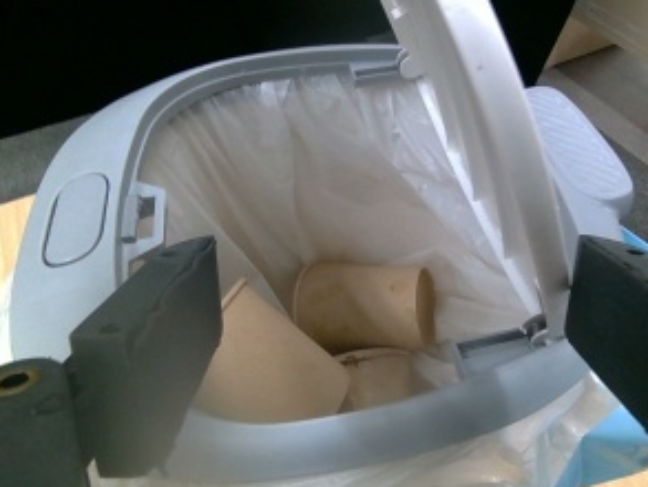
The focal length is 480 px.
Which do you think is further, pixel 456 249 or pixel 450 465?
pixel 456 249

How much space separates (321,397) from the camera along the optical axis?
25.7 cm

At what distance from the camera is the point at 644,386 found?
73mm

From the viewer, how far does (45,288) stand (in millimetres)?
159

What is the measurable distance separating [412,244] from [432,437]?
0.192 metres

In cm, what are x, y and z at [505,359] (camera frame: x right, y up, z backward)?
(5.4, -3.4, -14.0)

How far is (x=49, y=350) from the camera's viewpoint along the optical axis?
144 millimetres

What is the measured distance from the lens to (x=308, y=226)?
0.321 meters

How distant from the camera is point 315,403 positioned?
0.253 meters

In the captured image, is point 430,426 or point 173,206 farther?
point 173,206

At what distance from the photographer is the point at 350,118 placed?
0.830ft

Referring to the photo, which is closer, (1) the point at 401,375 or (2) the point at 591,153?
(2) the point at 591,153

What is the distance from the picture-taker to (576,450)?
4.91 inches

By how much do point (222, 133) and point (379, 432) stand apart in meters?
0.176

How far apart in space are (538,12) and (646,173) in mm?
736

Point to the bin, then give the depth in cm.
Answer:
[381, 426], 13.0 cm

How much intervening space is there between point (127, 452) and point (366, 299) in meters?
0.248

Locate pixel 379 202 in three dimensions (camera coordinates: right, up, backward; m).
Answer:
(0.035, 0.026, -0.302)
